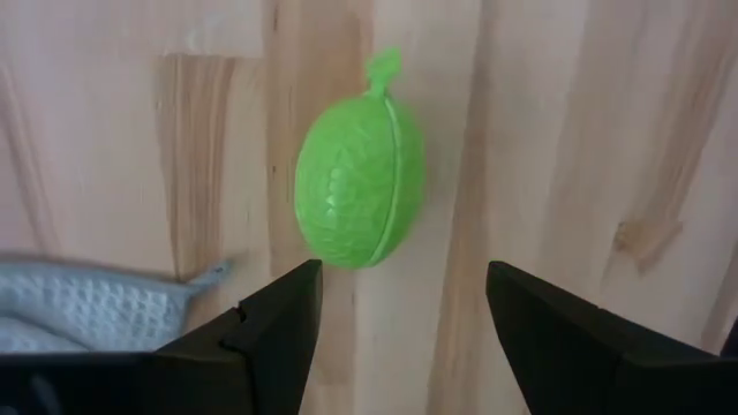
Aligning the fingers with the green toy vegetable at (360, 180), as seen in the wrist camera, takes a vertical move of 14 mm up.
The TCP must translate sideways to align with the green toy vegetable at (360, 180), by 15 mm left.
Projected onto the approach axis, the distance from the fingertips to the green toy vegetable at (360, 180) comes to 56 mm.
